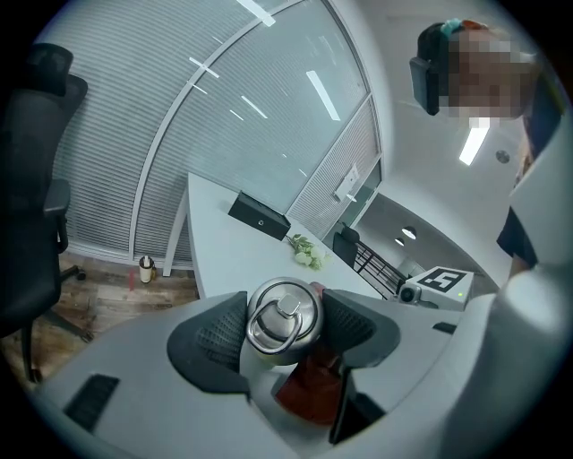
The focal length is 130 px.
**Question:** What distance separates the steel drink container at x=283, y=316 from the camera (cm)?
**Answer:** 7.1 cm.

**Question:** Depth difference? the point at x=289, y=194 vs. the point at x=201, y=205. (in cm)
**Answer:** 77.4 cm.

**Question:** What's the as-the-crow-flies distance from the steel drink container at x=283, y=316 to the point at x=289, y=194 (cm)?
**Answer:** 116.0 cm.

**Question:** Work out how far the point at x=360, y=195 is from the camera's viewpoint. (in cm)
**Answer:** 228.2 cm.

**Question:** how far the point at x=381, y=220 from the point at x=370, y=220
(in cm)
**Answer:** 28.5 cm.

**Question:** Range to the point at x=370, y=220 (cm)?
**Answer:** 303.9 cm.

